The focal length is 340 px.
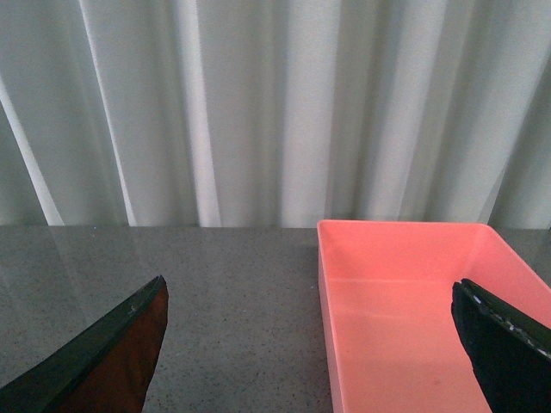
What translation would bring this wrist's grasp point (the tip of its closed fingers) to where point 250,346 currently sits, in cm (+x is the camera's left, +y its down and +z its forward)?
(4.0, 14.9, 33.2)

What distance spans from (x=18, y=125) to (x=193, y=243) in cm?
34.8

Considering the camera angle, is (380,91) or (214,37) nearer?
(214,37)

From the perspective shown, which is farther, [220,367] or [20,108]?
[20,108]

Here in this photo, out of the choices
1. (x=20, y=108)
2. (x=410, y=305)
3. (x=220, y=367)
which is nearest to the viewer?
(x=220, y=367)

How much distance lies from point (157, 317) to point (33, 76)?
626 millimetres

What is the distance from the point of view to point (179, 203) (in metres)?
0.70

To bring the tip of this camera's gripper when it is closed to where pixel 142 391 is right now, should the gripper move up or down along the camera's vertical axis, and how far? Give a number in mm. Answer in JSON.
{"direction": "down", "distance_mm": 24}

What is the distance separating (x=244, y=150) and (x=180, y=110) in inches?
5.17

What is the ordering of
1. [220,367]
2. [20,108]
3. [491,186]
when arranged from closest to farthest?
[220,367], [20,108], [491,186]

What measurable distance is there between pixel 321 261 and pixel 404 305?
6.94 inches

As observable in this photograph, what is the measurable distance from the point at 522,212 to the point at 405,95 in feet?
1.21

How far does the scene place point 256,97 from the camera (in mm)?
582

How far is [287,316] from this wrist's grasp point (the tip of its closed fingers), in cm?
39.6

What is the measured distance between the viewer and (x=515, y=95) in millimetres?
536

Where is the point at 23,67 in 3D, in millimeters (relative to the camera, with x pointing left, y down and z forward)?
(395, -225, 533)

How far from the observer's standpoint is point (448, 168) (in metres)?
0.65

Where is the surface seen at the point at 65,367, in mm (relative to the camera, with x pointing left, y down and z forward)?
(40, 30, 65)

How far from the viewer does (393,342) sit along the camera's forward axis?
44.0 cm

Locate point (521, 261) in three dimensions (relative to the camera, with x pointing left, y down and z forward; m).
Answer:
(-0.304, 0.062, 0.420)

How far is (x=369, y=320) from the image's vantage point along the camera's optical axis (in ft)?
1.55

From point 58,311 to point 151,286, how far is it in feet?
1.62

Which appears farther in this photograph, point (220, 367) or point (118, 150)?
point (118, 150)

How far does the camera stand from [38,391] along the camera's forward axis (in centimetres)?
5.9

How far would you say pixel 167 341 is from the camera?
0.44 metres

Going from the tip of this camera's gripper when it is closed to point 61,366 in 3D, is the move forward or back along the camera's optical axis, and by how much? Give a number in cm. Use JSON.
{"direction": "back", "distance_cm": 3.6}

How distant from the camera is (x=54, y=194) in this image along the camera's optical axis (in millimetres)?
640
